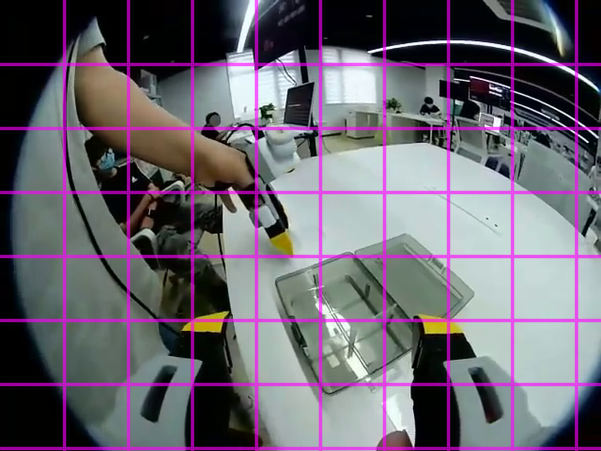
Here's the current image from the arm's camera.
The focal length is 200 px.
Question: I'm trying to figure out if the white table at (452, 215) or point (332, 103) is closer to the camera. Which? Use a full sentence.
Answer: Depth-wise, of the white table at (452, 215) and point (332, 103), the nearer is the white table at (452, 215).

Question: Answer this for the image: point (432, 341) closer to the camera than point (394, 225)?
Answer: yes

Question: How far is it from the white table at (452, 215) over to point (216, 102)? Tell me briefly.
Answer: Straight-line distance, the white table at (452, 215) to point (216, 102): 450.3 cm.

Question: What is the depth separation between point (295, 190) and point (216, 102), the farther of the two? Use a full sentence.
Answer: Along the optical axis, point (216, 102) lies beyond point (295, 190) by 257.5 cm.

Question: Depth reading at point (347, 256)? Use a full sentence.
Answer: The camera depth at point (347, 256) is 28.1 cm.

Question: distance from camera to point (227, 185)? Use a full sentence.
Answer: From where the picture was taken, point (227, 185) is about 28.0 cm away.

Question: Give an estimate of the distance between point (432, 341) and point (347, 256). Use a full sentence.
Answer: The direct distance between point (432, 341) and point (347, 256) works out to 21.3 cm.

